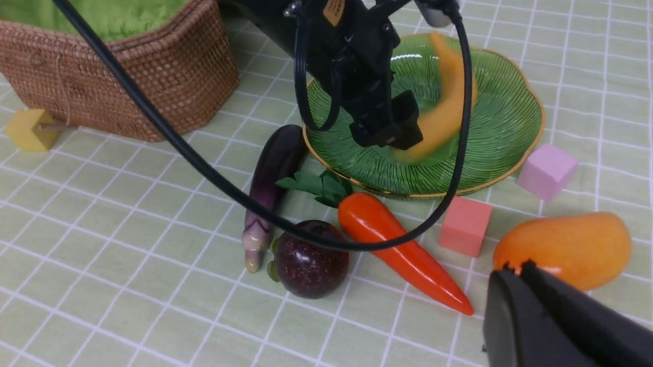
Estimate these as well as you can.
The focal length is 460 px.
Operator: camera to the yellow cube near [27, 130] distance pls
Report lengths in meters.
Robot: The camera sees the yellow cube near [27, 130] at a depth of 0.50 m.
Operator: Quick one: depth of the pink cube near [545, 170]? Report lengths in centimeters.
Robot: Looking through the camera, the pink cube near [545, 170] is about 42 cm away.
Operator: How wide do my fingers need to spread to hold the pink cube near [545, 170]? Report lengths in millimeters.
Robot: The physical width of the pink cube near [545, 170] comes out to 45 mm.
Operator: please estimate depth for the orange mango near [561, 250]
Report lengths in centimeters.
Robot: The orange mango near [561, 250] has a depth from the camera of 35 cm.
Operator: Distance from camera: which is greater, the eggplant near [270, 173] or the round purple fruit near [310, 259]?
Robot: As for the eggplant near [270, 173] and the round purple fruit near [310, 259], the farther away is the eggplant.
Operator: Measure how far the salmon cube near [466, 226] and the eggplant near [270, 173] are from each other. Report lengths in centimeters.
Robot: The vector from the salmon cube near [466, 226] to the eggplant near [270, 173] has a length of 18 cm.
